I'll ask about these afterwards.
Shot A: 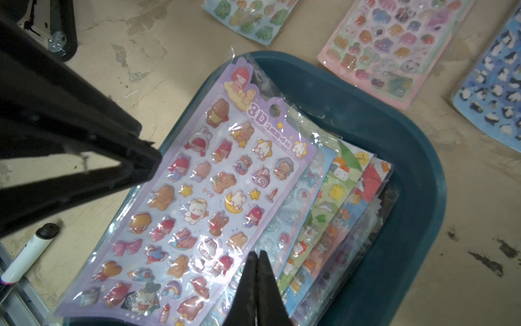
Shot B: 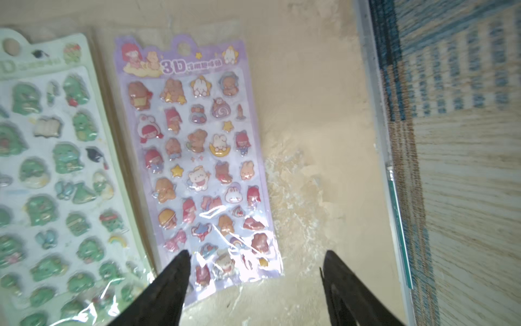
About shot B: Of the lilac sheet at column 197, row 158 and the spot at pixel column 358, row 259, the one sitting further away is the spot at pixel column 358, row 259.
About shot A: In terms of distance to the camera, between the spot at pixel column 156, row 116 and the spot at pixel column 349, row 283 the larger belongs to the spot at pixel column 156, row 116.
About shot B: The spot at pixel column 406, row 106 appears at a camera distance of 21.9 cm.
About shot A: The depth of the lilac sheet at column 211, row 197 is 14.3 cm.
